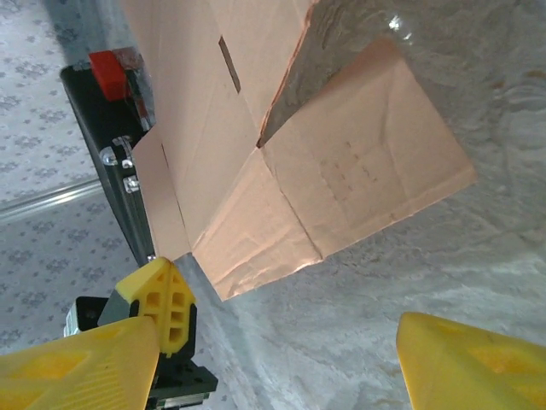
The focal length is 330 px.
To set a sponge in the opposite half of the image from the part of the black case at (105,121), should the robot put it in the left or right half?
Right
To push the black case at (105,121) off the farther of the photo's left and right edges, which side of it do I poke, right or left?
Left
